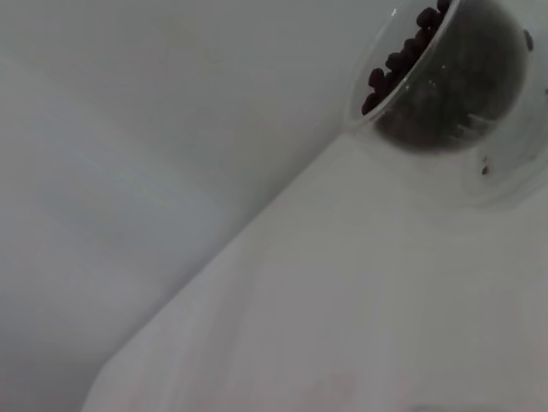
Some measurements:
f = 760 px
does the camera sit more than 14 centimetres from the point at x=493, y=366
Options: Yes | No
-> Yes
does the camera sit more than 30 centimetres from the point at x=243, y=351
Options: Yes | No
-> Yes
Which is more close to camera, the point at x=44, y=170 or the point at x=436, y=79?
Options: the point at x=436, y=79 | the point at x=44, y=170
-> the point at x=436, y=79
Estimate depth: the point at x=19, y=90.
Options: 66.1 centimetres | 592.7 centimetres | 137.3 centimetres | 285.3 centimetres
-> 66.1 centimetres
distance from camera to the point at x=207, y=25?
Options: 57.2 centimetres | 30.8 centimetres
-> 57.2 centimetres
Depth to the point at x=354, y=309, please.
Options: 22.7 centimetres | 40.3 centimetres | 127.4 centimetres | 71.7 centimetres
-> 40.3 centimetres
